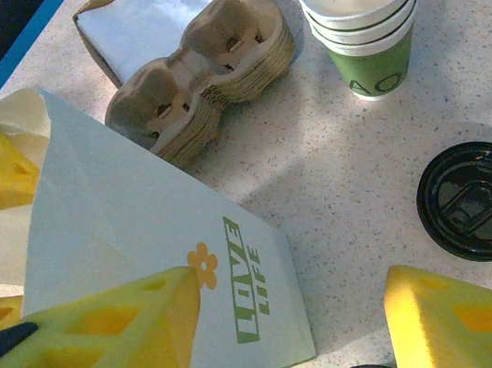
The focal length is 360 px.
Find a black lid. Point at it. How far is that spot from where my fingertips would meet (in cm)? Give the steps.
Where the fingertips would meet: pixel (291, 284), depth: about 9.3 cm
Black lid: pixel (484, 199), depth: about 28.3 cm
Ahead = object depth - fingertip depth = 28.3 - 9.3 = 19.0 cm
Right of the fingertips: about 15.5 cm
Down from the fingertips: about 0.4 cm
Total distance = sqrt(ahead^2 + right^2 + down^2) = sqrt(19.0^2 + 15.5^2 + 0.4^2) = 24.5 cm
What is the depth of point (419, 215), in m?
0.294
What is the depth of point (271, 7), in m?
0.358
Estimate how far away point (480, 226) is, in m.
0.279
